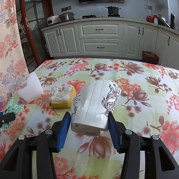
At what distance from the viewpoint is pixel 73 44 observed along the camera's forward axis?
1.567 metres

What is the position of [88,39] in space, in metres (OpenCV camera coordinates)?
(-0.023, -0.856, 1.435)

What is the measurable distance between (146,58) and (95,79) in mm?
1245

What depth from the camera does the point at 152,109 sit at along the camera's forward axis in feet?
0.595

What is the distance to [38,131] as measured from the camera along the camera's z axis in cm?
17.4

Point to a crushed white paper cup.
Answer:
(95, 103)

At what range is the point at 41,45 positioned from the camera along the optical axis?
1778 mm

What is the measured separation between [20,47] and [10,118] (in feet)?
2.054

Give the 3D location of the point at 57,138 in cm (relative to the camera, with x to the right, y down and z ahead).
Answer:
(-2.7, 4.1, 6.8)

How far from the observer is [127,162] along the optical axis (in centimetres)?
4.2

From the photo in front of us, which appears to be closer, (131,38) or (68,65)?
(68,65)

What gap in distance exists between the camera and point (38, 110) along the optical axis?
0.217 metres

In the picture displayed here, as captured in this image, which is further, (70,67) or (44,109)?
(70,67)

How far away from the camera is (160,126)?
0.148 metres

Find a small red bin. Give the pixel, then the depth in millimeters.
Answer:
(151, 55), 1106 millimeters

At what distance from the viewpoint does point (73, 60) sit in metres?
0.401

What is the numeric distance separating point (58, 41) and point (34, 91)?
169.0 cm

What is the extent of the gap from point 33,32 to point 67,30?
0.831m

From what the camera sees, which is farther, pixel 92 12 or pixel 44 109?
pixel 92 12
